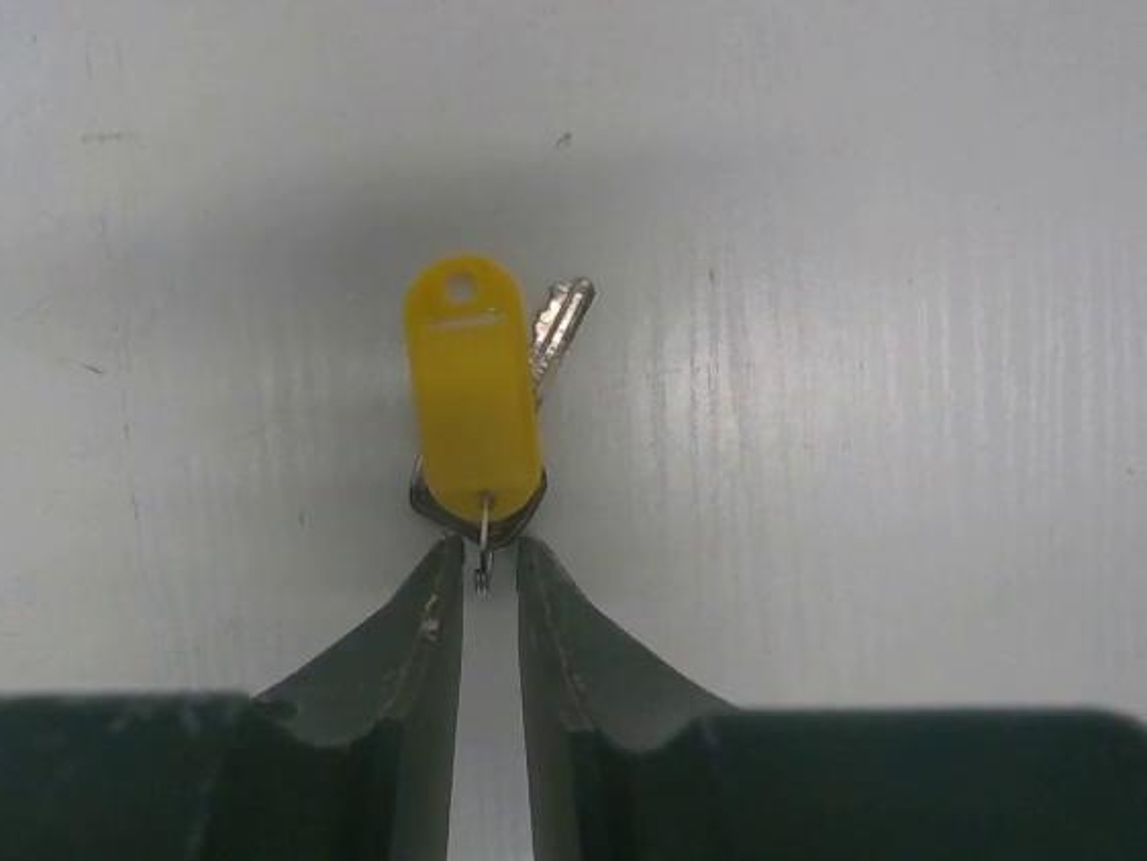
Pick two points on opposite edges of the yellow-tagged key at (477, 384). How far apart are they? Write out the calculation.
True size ≈ 4.8 cm
Edges: (441, 525), (506, 272)
Apparent size = sqrt((506 - 441)^2 + (525 - 272)^2) = 261 px
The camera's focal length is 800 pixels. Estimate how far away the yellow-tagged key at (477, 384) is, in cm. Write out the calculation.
Distance = focal length * true size / apparent size = 800 * 4.8 / 261 = 14.7 cm
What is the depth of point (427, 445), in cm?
14.2
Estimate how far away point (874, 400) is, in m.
0.145
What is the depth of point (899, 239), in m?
0.141
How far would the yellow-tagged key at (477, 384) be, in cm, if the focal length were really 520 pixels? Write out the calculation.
Distance = focal length * true size / apparent size = 520 * 4.8 / 261 = 9.6 cm
